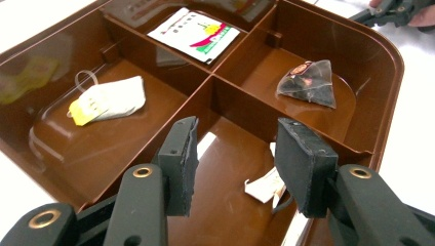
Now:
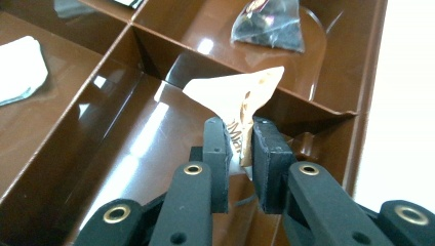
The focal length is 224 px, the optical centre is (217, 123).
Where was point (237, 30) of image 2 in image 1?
[282, 86]
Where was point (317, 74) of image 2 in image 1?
[347, 125]
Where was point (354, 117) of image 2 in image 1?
[370, 156]
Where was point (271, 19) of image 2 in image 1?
[309, 81]
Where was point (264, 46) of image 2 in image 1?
[302, 100]
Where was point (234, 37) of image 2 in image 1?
[279, 91]
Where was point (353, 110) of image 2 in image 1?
[370, 150]
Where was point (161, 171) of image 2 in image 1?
[213, 182]
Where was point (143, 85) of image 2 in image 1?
[207, 117]
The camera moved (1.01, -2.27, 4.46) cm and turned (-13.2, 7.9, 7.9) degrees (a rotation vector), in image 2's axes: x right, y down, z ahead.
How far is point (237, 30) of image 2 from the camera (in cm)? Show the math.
In image 1: (282, 86)
Lens distortion: small
Corrected for the turn = (282, 86) rotated by (13.2, -7.9, -7.9) degrees = (243, 25)
Shift in x = 243 − 237 = 6 px, too small to triangulate
Depth ≈ 17.2 cm
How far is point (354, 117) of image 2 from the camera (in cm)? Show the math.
In image 1: (370, 156)
Lens distortion: small
Corrected for the turn = (370, 156) rotated by (13.2, -7.9, -7.9) degrees = (328, 86)
Shift in y = 86 − 117 = -31 px
Pixels from centre = 86 − 123 = -37 px
Depth = (focal length × move down − pixels from centre × move ahead) / shift = (224 × (-2.27) − (-37) × 4.46) / (-31) = (-508.48 − (-165.02)) / (-31) = -343.46 / (-31) = 11.1 cm
